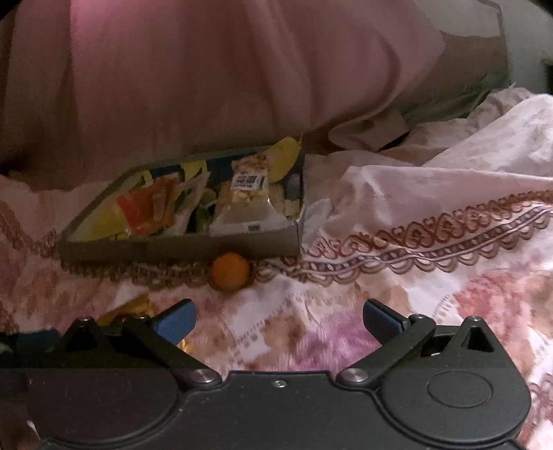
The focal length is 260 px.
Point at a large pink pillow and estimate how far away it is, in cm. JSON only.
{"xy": [160, 78], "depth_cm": 46.8}
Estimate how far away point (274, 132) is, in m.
0.441
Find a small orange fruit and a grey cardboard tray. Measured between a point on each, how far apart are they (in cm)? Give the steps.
Small orange fruit: at (229, 269), depth ≈ 21.3 cm
Grey cardboard tray: at (279, 242), depth ≈ 22.1 cm
Difference in the image plane ≈ 4.7 cm
Depth difference = 22.1 − 21.3 = 0.8 cm
Straight-line distance = √(difference in the image plane² + depth difference²) = √(4.7² + 0.8²) = 4.8 cm
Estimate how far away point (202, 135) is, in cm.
50.5
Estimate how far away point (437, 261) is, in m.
0.197
